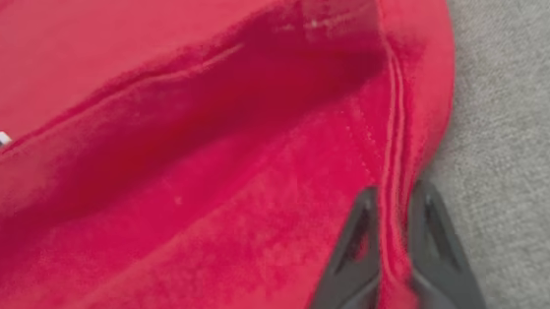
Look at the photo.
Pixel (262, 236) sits 0.114 metres from the camera.
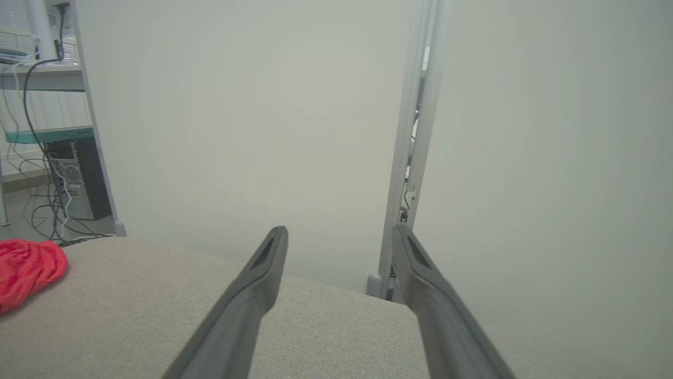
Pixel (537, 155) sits 0.521 metres from the camera.
